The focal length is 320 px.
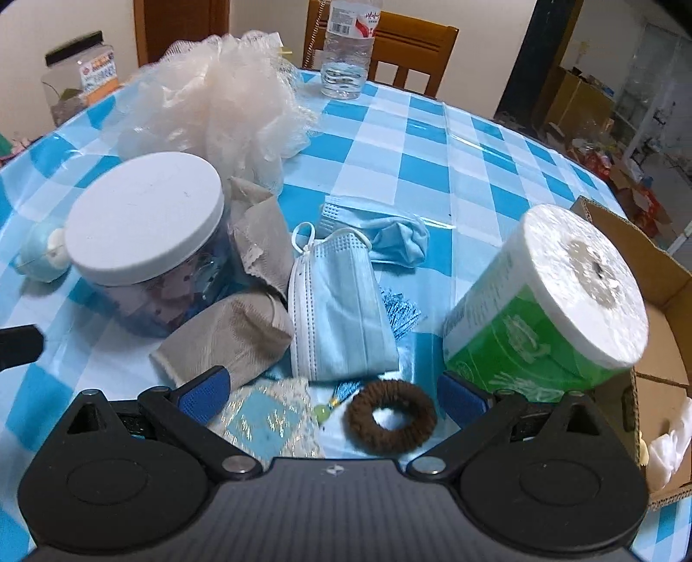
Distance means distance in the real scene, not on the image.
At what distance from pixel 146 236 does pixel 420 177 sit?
26.5 cm

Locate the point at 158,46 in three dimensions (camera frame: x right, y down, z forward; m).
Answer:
(-1.127, -1.580, 1.334)

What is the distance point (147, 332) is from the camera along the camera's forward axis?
173 millimetres

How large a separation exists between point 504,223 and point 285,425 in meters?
0.28

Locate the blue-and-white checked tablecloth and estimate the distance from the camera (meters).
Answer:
(433, 143), 0.358 meters

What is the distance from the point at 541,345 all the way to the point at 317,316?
0.11 metres

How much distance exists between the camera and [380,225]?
21.6cm

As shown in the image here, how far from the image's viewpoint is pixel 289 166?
0.941ft

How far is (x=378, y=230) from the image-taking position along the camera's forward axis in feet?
0.72

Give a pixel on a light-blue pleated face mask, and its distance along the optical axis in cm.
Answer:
(342, 316), 17.5 cm

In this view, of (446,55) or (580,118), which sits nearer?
(446,55)

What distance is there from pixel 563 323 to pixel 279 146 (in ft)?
0.67

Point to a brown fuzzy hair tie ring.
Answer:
[392,422]

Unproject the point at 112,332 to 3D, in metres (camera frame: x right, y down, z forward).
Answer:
(-0.144, 0.023, 0.171)

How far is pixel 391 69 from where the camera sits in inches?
58.74

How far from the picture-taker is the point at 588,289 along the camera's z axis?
113mm

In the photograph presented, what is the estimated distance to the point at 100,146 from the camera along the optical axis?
0.934 ft

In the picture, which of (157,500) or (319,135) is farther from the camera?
(319,135)

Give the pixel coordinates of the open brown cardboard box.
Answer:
(662,294)

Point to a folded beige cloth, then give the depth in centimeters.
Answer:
[229,342], 15.3 centimeters

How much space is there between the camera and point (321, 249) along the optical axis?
193 millimetres

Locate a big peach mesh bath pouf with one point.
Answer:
(216, 100)

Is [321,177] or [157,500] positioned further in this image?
[321,177]
